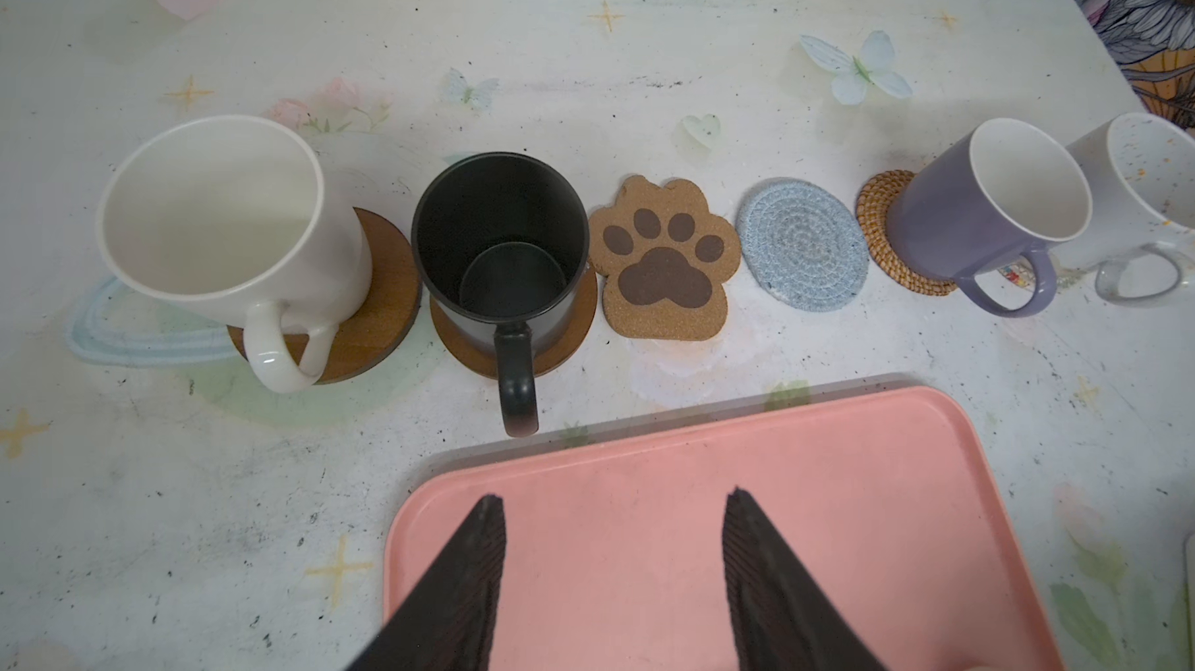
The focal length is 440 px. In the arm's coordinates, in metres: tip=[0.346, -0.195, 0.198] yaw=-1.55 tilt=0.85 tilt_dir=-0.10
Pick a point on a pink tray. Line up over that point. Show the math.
Pink tray: at (889, 467)
Where the gripper would land: (575, 478)
Gap right in the image ≈ 0.212 m
Gap up in the image ≈ 0.004 m
Image right, in the arm's axes = (cos(yaw), sin(yaw)) = (cos(-1.55), sin(-1.55)) = (0.021, -1.000)
Image up, in the arm's axes = (-sin(yaw), cos(yaw)) = (1.000, 0.021)
Move = gap right × image right + gap up × image up = 0.212 × (0.021, -1.000) + 0.004 × (1.000, 0.021) = (0.008, -0.212) m
New position = tip + move = (0.346, -0.195) + (0.008, -0.212) = (0.354, -0.407) m
Length of the move = √(0.008² + (-0.212)²) = 0.212 m
Lined up before moving (within 0.02 m)? 0.212 ≥ 0.02, so no
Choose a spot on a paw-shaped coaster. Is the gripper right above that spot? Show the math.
Paw-shaped coaster: at (662, 259)
Where the gripper would land: (575, 478)
Gap right in the image ≈ 0.058 m
Gap up in the image ≈ 0.136 m
Image right, in the arm's axes = (cos(yaw), sin(yaw)) = (cos(-1.55), sin(-1.55)) = (0.021, -1.000)
Image up, in the arm's axes = (-sin(yaw), cos(yaw)) = (1.000, 0.021)
Move = gap right × image right + gap up × image up = 0.058 × (0.021, -1.000) + 0.136 × (1.000, 0.021) = (0.137, -0.055) m
New position = tip + move = (0.346, -0.195) + (0.137, -0.055) = (0.483, -0.250) m
Length of the move = √(0.137² + (-0.055)²) = 0.148 m
Lined up (within 0.02 m)? 0.148 ≥ 0.02, so no
